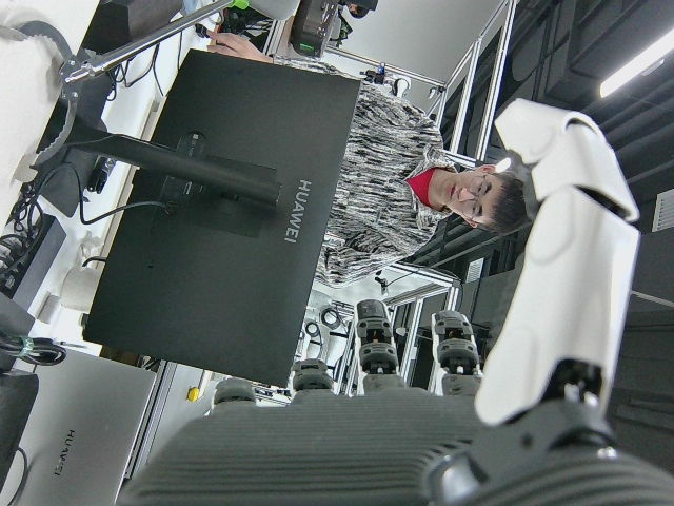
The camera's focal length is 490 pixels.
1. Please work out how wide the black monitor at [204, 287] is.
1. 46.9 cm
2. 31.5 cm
2.
